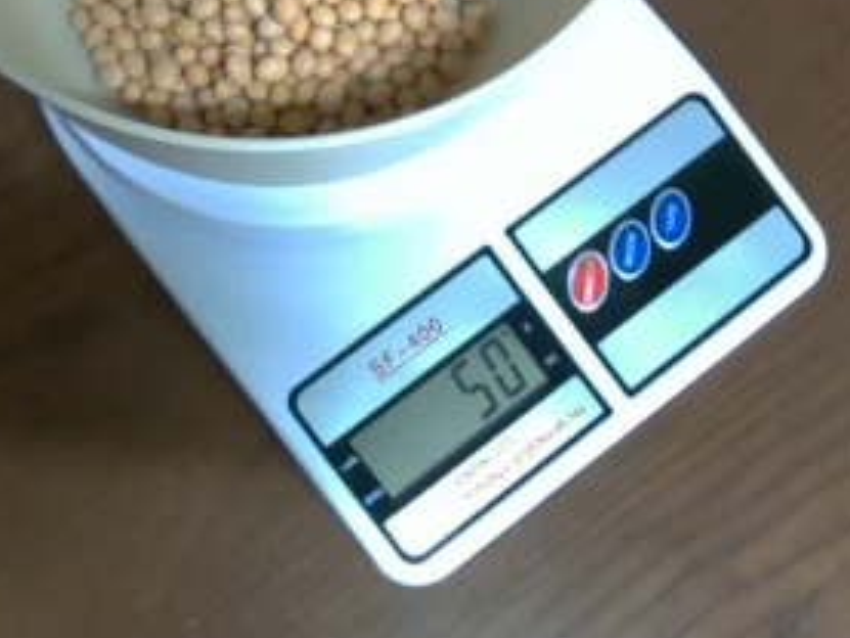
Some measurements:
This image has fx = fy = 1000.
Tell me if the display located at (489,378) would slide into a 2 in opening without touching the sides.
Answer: yes
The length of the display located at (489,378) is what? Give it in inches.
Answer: 2.0 in
